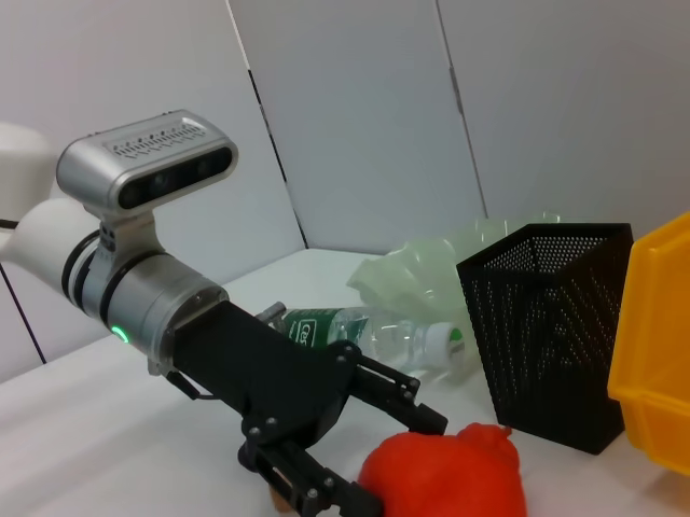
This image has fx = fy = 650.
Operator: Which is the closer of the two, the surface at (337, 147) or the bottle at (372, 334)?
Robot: the bottle at (372, 334)
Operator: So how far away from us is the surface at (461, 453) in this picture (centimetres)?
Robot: 29.1 centimetres
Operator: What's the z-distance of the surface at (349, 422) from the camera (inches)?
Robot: 18.8 inches
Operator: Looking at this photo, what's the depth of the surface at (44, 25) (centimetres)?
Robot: 80.0 centimetres
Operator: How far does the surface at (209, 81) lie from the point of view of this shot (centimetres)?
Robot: 92.1 centimetres
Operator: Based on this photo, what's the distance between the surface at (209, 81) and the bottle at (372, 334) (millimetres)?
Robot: 571 millimetres
